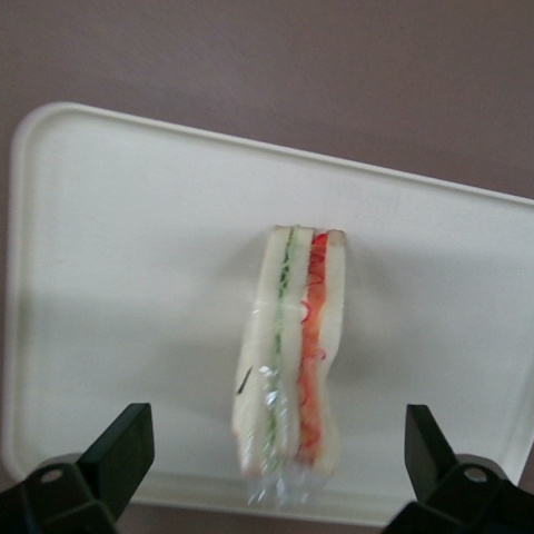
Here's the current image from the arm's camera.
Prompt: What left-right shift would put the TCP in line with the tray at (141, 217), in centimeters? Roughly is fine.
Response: 10 centimeters to the left

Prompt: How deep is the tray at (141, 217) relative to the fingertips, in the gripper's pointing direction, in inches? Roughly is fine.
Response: About 5 inches

